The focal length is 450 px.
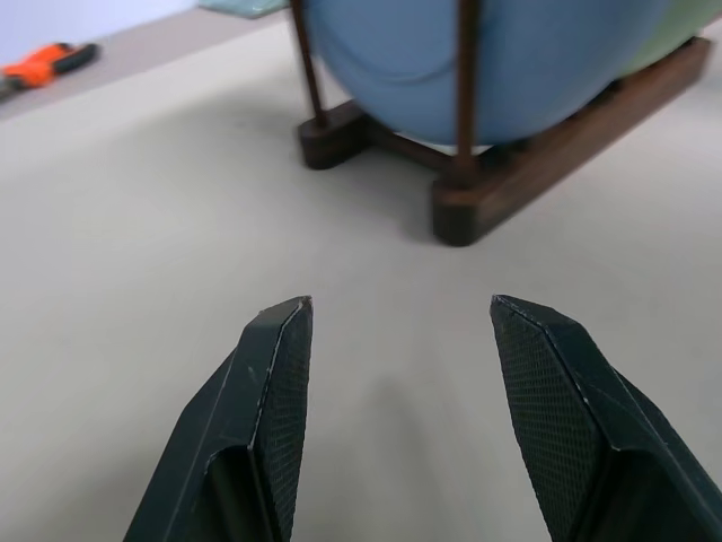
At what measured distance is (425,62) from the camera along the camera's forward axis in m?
0.157

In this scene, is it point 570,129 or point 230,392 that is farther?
point 570,129

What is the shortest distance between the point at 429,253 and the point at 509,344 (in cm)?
9.3

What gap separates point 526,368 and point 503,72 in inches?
4.06

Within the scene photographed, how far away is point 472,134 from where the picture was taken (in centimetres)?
16.0

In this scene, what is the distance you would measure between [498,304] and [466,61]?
84 millimetres

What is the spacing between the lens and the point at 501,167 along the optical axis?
18.2 cm

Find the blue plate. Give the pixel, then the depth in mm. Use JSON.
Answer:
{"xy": [495, 57], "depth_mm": 139}

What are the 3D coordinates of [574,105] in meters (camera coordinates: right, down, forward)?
(0.077, -0.061, 0.160)

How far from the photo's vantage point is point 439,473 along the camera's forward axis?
103 millimetres

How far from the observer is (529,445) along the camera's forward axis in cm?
8.3

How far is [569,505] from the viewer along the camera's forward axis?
0.067m

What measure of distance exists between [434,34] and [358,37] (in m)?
0.037

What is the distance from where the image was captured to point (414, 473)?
10.4cm

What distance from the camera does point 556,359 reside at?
71mm

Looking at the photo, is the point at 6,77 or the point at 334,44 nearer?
the point at 334,44

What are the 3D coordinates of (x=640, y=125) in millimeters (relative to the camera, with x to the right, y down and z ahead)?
(149, -79, 234)
